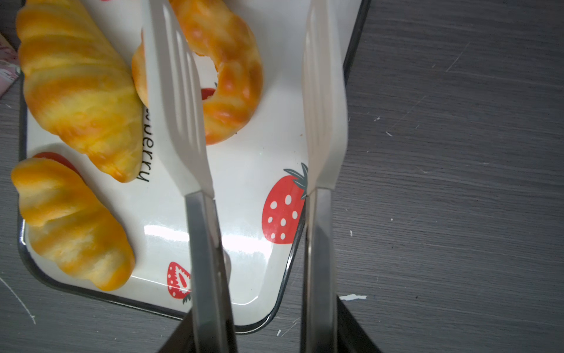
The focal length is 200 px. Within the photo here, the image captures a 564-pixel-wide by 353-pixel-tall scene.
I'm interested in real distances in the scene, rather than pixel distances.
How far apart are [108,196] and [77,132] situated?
73 millimetres

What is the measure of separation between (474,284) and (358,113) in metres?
0.218

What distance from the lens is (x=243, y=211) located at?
19.9 centimetres

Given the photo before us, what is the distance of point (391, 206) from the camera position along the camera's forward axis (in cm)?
20.0

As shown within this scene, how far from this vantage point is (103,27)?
0.172 m

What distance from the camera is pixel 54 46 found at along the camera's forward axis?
135 mm

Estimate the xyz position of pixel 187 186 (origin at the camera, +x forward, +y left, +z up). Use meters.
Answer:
(0.067, 0.028, -0.003)

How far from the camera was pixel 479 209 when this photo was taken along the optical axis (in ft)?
0.655

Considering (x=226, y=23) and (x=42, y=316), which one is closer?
(x=226, y=23)

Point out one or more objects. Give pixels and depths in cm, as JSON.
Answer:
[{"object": "tray", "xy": [244, 238], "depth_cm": 20.4}, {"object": "doughnut", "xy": [232, 76], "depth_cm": 15.6}]

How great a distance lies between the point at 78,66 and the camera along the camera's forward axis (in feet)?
0.451

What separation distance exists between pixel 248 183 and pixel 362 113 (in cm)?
12.5

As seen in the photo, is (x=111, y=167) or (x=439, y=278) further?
(x=439, y=278)

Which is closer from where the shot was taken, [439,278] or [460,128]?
[460,128]

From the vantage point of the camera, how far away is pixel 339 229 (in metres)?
0.205

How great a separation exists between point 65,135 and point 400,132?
281 mm

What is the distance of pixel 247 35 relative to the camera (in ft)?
0.500

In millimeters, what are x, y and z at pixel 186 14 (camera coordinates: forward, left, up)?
(147, 61, 114)
